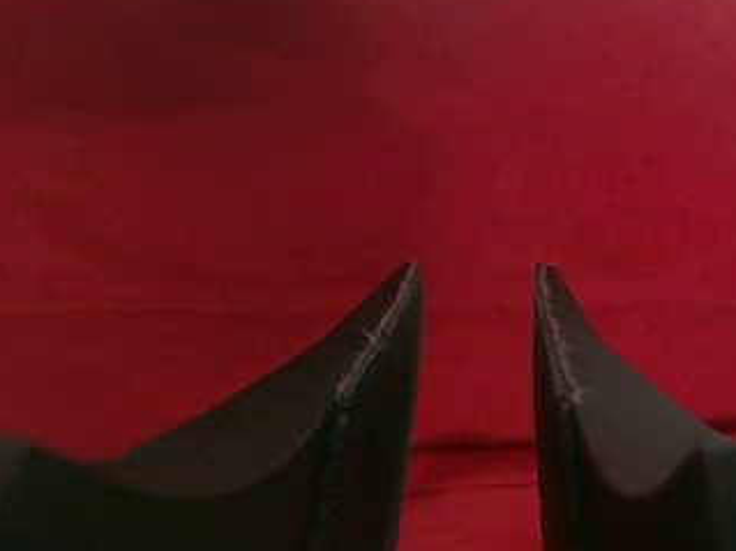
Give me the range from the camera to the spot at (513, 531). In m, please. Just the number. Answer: 0.270
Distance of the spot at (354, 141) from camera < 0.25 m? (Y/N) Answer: Y
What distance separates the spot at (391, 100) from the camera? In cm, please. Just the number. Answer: 17.2
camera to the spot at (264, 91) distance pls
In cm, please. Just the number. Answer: 16.3
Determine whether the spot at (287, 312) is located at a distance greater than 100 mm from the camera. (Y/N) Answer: Y
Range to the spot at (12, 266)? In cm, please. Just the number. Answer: 16.4
